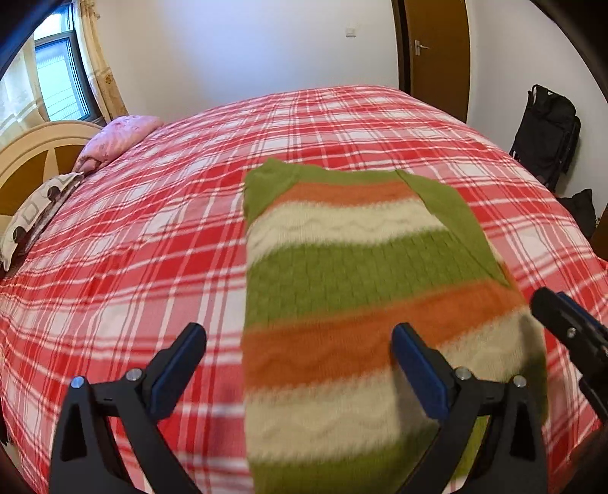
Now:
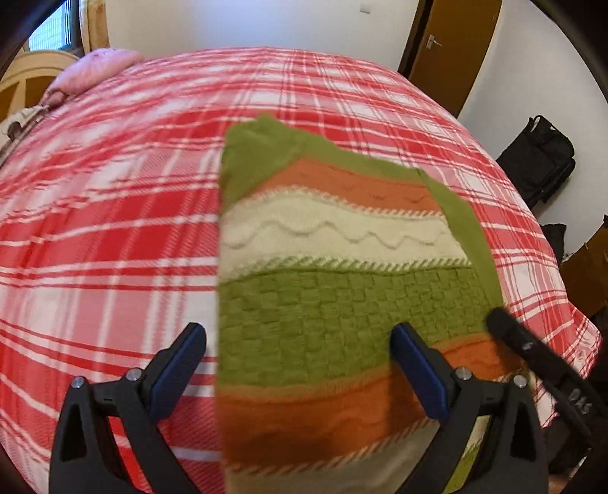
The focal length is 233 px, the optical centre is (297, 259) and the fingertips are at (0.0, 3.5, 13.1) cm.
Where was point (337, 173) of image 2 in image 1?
[325, 189]
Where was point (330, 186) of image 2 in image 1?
[318, 198]
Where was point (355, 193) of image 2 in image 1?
[339, 199]
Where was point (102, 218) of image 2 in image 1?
[158, 252]
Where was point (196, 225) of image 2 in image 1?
[233, 246]
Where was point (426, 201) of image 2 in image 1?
[403, 192]
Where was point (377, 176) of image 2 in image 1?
[359, 185]
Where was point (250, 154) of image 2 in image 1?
[259, 188]
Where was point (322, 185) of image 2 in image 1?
[311, 198]
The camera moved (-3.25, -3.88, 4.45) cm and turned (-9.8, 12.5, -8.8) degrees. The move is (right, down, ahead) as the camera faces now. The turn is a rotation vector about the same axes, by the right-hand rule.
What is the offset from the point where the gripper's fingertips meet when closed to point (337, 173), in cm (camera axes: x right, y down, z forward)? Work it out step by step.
Match in image 1: (325, 189)
Lens distortion: small
Without the rotation = (325, 189) rotated by (9.8, -12.5, 8.8) degrees = (288, 145)
Parallax in x = 288 - 337 = -49 px
Pixels from centre = 288 - 297 = -9 px
Depth = (focal length × move right - pixels from centre × move ahead) / parallax = (233 × (-3.25) - (-9) × 4.45) / (-49) = (-757.25 - (-40.05)) / (-49) = -717.2 / (-49) = 14.6 cm
Right of the camera ≈ 2.7 cm
Down from the camera ≈ -5.7 cm
Offset = (right, down, depth) - fingertips = (2.7, -5.7, 14.6) - (0.0, 3.5, 13.1) = (2.7, -9.2, 1.5) cm
Is that point where the fingertips would close? no
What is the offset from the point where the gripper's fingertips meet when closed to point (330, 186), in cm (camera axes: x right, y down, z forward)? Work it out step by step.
Match in image 1: (318, 198)
Lens distortion: small
Without the rotation = (318, 198) rotated by (9.8, -12.5, 8.8) degrees = (280, 153)
Parallax in x = 280 - 330 = -50 px
Pixels from centre = 280 - 297 = -17 px
Depth = (focal length × move right - pixels from centre × move ahead) / parallax = (233 × (-3.25) - (-17) × 4.45) / (-50) = (-757.25 - (-75.65)) / (-50) = -681.6 / (-50) = 13.6 cm
Right of the camera ≈ 2.0 cm
Down from the camera ≈ -4.5 cm
Offset = (right, down, depth) - fingertips = (2.0, -4.5, 13.6) - (0.0, 3.5, 13.1) = (2.0, -8.0, 0.5) cm
Is that point where the fingertips would close? no
